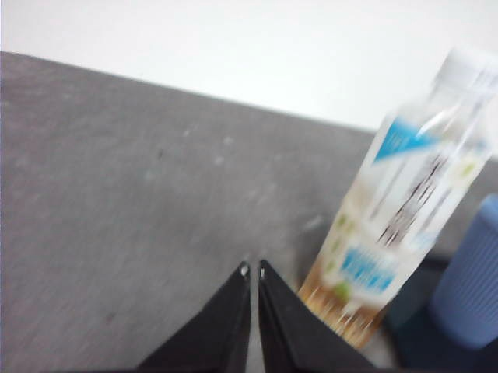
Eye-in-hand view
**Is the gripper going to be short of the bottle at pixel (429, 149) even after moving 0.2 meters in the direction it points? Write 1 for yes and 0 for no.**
0

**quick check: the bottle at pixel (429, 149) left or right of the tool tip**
Right

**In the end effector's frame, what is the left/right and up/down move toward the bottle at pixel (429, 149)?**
Right by 0.093 meters, up by 0.023 meters

